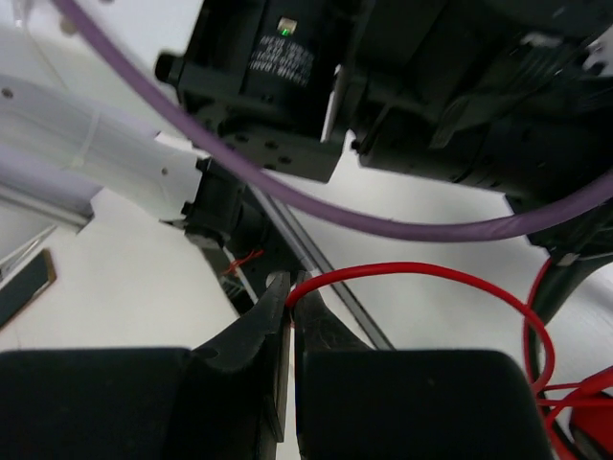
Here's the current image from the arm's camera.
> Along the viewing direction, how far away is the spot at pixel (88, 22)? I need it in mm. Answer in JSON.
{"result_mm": 149}
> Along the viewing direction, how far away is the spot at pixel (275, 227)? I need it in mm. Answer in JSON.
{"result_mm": 491}
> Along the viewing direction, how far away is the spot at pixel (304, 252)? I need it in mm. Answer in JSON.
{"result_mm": 469}
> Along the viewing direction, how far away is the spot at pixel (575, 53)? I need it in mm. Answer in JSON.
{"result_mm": 110}
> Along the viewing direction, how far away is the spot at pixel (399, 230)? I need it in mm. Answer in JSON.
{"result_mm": 137}
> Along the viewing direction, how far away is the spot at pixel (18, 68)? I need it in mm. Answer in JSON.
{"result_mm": 175}
